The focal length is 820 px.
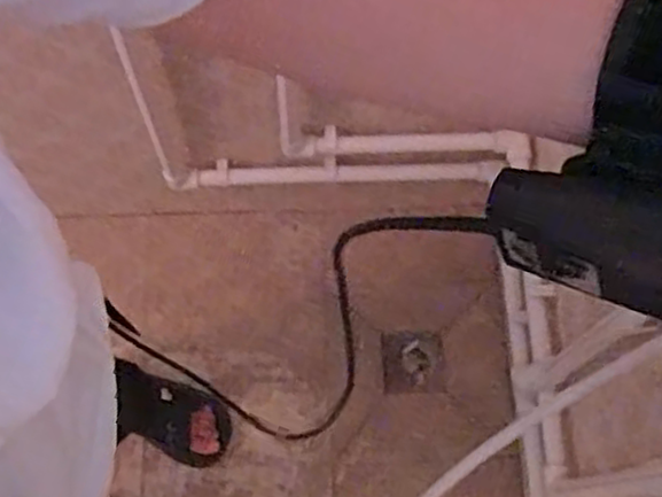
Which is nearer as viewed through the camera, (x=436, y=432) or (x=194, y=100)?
(x=194, y=100)

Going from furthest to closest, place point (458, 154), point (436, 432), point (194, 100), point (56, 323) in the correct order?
point (436, 432) → point (458, 154) → point (194, 100) → point (56, 323)

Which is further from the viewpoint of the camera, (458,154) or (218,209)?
(218,209)

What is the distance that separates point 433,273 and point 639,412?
2.156ft

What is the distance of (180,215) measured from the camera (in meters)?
1.489

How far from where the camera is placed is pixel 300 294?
146.2cm

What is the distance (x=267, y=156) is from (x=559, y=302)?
1.593 feet

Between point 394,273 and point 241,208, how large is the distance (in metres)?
0.301

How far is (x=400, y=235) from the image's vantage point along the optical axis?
1.477 meters

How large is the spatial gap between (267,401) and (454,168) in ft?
1.633

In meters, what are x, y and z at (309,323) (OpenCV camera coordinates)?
(-0.039, 0.132, 1.446)

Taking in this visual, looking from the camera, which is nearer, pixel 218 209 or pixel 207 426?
pixel 207 426

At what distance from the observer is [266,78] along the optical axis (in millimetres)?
1100

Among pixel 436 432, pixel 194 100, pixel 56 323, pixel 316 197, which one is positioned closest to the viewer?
pixel 56 323

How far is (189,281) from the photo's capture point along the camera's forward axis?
1.461m

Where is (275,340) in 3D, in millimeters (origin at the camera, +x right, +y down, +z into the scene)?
(-97, 162, 1438)

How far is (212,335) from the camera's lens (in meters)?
1.430

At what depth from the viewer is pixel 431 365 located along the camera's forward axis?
140.3cm

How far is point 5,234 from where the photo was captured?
10.26 inches

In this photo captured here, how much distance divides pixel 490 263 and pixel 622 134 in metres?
1.200

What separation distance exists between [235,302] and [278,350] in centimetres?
11.5

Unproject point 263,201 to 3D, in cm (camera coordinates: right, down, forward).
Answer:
(-12.3, -8.5, 148.9)

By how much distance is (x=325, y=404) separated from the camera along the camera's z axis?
1.374 m
